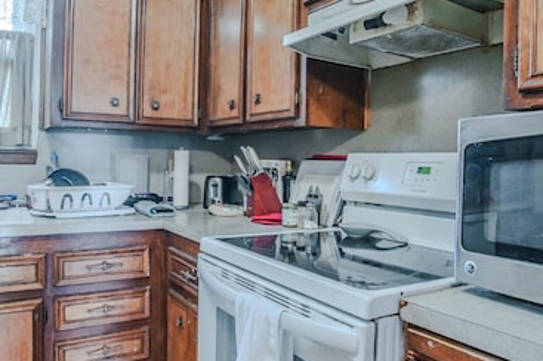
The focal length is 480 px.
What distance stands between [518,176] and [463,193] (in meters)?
0.12

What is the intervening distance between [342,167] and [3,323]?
1.41 meters

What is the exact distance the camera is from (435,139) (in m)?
1.65

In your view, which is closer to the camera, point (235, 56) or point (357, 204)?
point (357, 204)

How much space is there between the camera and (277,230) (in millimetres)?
1817

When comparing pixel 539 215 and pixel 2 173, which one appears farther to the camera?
pixel 2 173

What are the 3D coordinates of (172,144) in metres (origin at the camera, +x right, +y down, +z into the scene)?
(-0.56, -0.21, 2.75)

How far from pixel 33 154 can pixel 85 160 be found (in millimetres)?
241

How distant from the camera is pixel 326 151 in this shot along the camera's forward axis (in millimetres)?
2149

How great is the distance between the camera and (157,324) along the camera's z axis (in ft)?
6.86

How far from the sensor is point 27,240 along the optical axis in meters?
1.84

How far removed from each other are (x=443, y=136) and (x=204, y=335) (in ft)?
3.37

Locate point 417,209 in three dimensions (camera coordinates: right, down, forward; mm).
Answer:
(468, 90, 1524)

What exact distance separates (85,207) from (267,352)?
4.07ft

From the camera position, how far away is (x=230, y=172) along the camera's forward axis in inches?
115

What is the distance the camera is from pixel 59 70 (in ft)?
7.32

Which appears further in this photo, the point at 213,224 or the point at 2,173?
the point at 2,173

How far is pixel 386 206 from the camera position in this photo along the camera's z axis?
1.63 meters

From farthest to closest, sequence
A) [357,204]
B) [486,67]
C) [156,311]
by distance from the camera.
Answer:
[156,311], [357,204], [486,67]

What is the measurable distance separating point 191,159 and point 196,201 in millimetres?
251

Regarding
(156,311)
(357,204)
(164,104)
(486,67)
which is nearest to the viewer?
(486,67)

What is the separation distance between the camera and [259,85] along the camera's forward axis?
2077mm

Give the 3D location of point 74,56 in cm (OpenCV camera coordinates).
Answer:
(-92, -58, 225)
